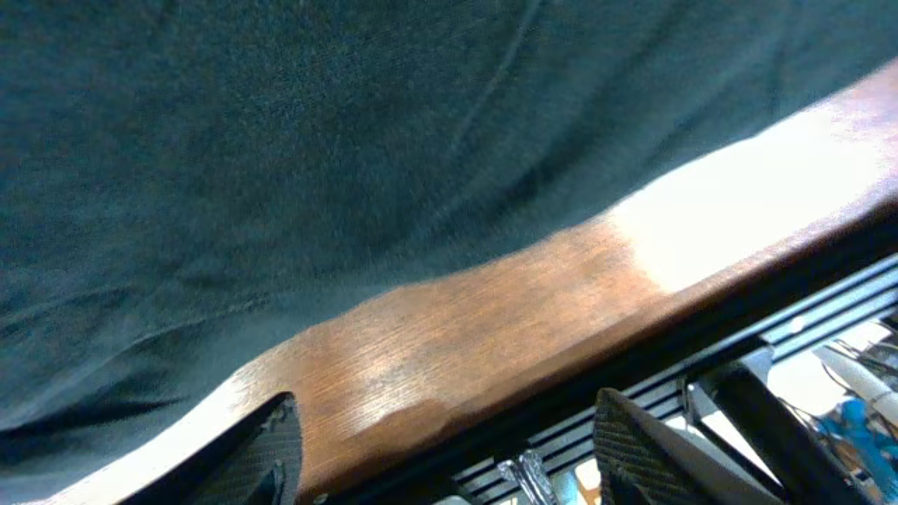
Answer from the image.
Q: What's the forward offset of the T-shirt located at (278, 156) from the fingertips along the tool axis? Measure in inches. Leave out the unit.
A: 2
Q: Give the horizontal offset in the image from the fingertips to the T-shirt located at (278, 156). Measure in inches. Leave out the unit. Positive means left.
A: 2
